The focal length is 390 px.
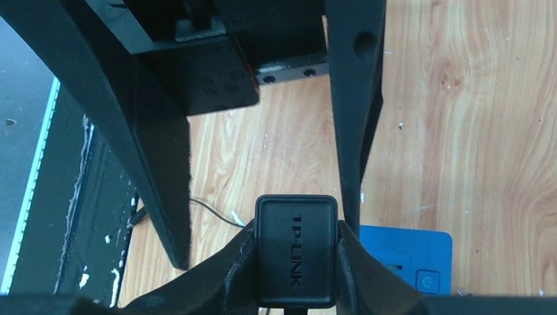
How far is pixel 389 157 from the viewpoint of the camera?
323mm

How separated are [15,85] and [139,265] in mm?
260

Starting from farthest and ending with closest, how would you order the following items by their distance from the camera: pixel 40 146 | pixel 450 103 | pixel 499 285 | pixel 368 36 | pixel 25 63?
pixel 25 63, pixel 40 146, pixel 450 103, pixel 499 285, pixel 368 36

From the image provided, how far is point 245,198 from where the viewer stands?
35.4 centimetres

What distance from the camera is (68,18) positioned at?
124mm

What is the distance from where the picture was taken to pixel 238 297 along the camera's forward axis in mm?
90

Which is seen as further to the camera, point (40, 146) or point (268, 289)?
point (40, 146)

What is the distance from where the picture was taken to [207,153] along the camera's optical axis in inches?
14.79

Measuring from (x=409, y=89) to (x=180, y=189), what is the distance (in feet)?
0.760

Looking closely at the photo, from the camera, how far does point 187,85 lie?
181 millimetres

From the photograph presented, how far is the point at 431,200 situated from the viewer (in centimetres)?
30.5

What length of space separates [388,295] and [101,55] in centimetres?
11.8

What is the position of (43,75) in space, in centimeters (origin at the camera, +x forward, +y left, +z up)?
(45.5, 25.4, 8.9)

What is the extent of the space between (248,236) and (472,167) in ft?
0.795

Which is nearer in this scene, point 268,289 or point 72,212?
point 268,289

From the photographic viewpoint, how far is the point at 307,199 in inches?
4.76

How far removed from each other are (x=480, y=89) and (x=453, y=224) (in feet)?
0.376

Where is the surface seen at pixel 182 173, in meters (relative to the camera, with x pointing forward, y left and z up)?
(0.182, 0.043, -0.007)

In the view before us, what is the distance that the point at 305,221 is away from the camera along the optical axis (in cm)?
12.0

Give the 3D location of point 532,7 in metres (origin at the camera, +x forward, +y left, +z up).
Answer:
(0.317, -0.215, 0.127)

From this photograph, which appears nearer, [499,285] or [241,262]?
[241,262]

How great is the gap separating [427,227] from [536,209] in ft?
0.272

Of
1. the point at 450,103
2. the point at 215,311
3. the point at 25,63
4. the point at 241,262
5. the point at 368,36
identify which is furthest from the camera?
the point at 25,63
